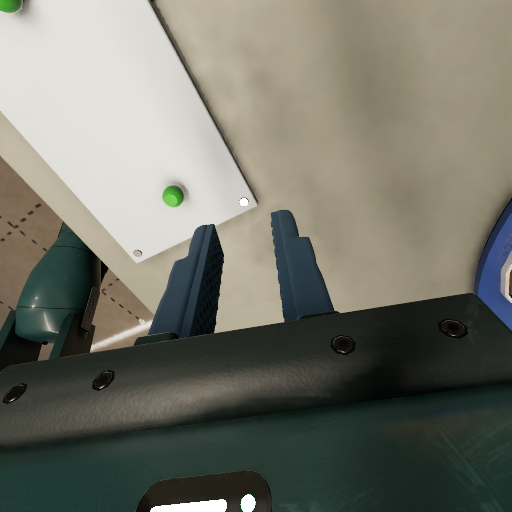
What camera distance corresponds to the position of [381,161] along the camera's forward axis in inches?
8.14

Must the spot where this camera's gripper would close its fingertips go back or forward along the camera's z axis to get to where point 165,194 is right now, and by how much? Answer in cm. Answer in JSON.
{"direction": "forward", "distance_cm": 4.1}

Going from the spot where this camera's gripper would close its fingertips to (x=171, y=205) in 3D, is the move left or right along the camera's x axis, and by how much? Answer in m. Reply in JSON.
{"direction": "left", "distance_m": 0.051}

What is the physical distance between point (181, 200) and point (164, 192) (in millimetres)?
12

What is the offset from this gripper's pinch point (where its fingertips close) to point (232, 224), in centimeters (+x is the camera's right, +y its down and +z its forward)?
(-1.3, -1.3, 7.8)

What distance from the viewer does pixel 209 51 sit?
0.556 ft

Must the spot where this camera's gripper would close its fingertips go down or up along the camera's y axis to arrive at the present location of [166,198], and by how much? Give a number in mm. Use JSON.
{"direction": "up", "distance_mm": 26}

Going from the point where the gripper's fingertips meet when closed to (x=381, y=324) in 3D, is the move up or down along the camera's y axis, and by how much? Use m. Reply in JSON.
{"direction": "down", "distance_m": 0.025}

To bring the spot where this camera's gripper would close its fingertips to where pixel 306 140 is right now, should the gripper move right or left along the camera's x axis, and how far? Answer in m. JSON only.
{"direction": "right", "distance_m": 0.039}

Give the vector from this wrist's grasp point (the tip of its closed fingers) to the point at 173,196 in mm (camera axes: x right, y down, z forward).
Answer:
(-49, -28, 41)

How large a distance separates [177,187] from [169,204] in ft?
0.041

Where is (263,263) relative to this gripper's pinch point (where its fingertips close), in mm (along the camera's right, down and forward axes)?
(11, 17, 99)

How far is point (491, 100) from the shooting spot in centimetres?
18.7

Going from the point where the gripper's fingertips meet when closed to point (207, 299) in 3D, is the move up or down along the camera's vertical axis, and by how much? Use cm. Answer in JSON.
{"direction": "down", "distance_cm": 2.7}

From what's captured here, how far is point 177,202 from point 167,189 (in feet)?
0.034

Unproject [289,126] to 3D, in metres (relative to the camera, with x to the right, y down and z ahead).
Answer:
(0.022, -0.084, 0.193)

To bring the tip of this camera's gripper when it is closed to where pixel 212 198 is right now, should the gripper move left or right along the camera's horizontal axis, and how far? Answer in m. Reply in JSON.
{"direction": "left", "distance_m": 0.026}

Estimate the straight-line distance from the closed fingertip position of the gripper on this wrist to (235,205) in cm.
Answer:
6.7

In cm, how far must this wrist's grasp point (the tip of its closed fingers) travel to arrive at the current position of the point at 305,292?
6.8

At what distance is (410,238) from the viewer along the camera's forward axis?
24.2 cm
